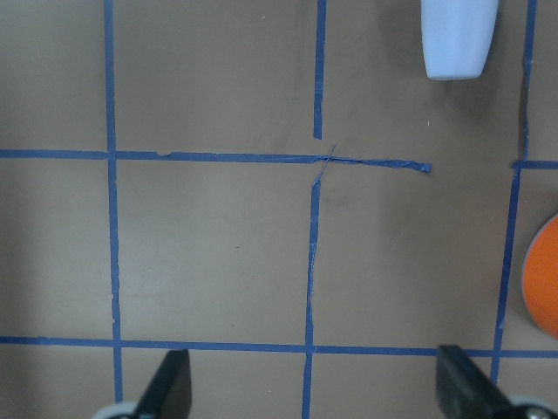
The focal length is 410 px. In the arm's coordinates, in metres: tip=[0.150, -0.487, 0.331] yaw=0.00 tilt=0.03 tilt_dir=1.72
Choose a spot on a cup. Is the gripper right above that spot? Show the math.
Cup: at (458, 39)
Where the gripper would land: (294, 237)
Offset right in the image ≈ 0.166 m
Offset up in the image ≈ 0.206 m
Image right, in the arm's axes = (cos(yaw), sin(yaw)) = (cos(0.00), sin(0.00)) = (1.000, 0.000)
Image up, in the arm's axes = (-sin(yaw), cos(yaw)) = (0.000, 1.000)
Move = offset right × image right + offset up × image up = 0.166 × (1.000, 0.000) + 0.206 × (0.000, 1.000) = (0.166, 0.206) m
Goal = tip + move = (0.150, -0.487) + (0.166, 0.206) = (0.316, -0.281) m
Length of the move = √(0.166² + 0.206²) = 0.265 m
Lined up (within 0.02 m)? 0.265 ≥ 0.02, so no
